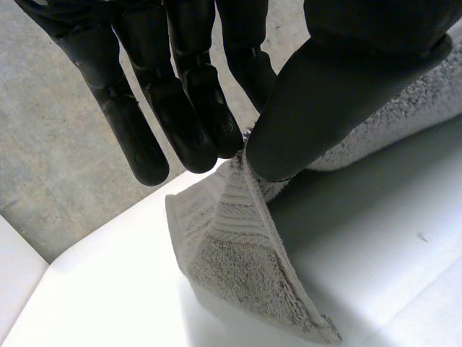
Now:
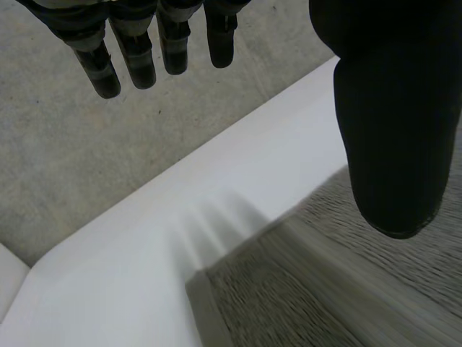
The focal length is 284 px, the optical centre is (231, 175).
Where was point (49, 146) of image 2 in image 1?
[71, 158]
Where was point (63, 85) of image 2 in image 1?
[86, 107]
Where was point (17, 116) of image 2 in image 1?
[47, 132]
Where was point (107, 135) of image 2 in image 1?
[121, 149]
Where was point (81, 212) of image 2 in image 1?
[95, 216]
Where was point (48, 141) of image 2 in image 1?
[70, 153]
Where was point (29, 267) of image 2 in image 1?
[48, 263]
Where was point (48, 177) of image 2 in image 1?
[69, 184]
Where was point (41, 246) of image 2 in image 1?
[59, 245]
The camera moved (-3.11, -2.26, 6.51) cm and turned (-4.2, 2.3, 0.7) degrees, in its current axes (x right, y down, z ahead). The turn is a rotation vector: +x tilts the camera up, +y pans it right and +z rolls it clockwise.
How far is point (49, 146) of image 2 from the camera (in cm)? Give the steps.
In image 1: (71, 158)
Lens distortion: small
Corrected for the turn = (71, 158) rotated by (4.2, -2.3, -0.7) degrees = (54, 138)
Shift in y = 138 - 146 = -8 px, too small to triangulate
Depth by eye ≈ 48.7 cm
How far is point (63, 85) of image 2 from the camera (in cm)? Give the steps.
In image 1: (86, 107)
Lens distortion: small
Corrected for the turn = (86, 107) rotated by (4.2, -2.3, -0.7) degrees = (67, 85)
Shift in x = 67 - 63 = 4 px, too small to triangulate
Depth by eye ≈ 47.2 cm
